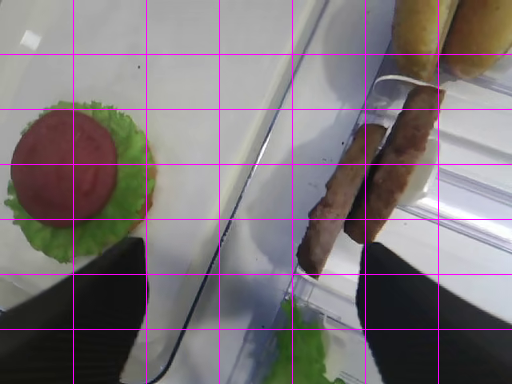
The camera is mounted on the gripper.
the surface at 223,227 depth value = 11.1 inches
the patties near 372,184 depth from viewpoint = 7.0 inches
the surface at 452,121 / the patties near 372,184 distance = 4.8 inches
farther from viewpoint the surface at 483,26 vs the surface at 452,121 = The surface at 452,121
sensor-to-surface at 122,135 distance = 11.1 inches
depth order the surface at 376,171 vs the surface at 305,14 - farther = The surface at 305,14
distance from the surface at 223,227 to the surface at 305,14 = 6.6 inches
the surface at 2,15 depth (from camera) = 13.2 inches
